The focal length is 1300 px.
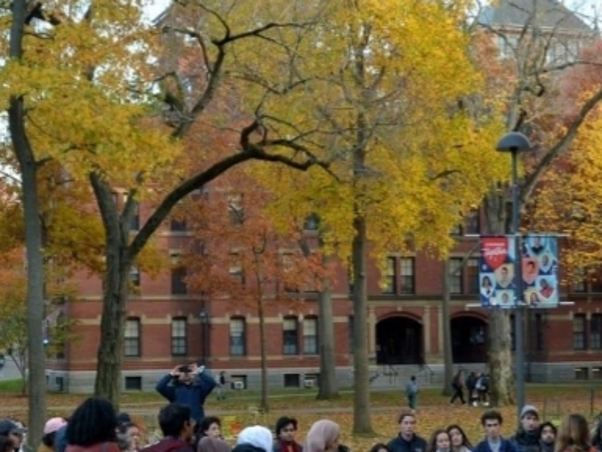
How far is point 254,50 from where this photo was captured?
95.7 ft

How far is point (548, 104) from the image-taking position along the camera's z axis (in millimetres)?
45404

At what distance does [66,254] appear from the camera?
111ft

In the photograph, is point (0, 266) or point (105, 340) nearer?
point (105, 340)

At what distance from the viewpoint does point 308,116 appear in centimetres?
2899

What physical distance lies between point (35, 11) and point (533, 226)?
2871cm

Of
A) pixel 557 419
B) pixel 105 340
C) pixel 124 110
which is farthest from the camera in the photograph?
pixel 557 419

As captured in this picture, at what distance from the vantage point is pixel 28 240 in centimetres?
2643

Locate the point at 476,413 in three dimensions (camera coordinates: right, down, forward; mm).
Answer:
(5783, 6195, 42551)

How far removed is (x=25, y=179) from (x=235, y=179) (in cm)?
2189

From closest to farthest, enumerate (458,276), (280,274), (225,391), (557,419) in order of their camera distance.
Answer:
(557,419) → (280,274) → (225,391) → (458,276)

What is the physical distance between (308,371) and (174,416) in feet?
189

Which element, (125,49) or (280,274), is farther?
(280,274)

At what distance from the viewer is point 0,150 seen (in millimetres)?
29147

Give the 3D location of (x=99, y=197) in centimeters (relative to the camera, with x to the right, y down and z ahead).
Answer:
(-446, -62, 2898)

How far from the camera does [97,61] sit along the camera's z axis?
2563 cm

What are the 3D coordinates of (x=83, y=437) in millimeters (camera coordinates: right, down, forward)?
(-1590, 1546, 9522)

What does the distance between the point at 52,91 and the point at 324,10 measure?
7005mm

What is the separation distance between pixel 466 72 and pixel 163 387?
65.7 feet

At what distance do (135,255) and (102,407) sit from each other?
20.3 meters

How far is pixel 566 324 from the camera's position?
71.2 m

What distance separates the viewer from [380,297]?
69.5m

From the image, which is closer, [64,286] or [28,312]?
[28,312]
